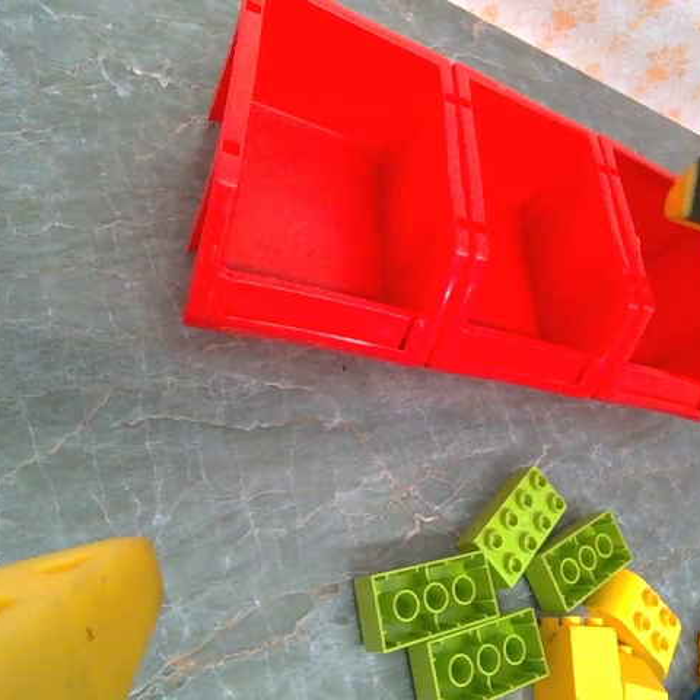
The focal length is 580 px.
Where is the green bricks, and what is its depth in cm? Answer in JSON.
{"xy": [516, 519], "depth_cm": 30.2}
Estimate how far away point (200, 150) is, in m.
0.32
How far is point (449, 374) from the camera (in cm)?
34.7
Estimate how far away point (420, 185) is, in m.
0.32
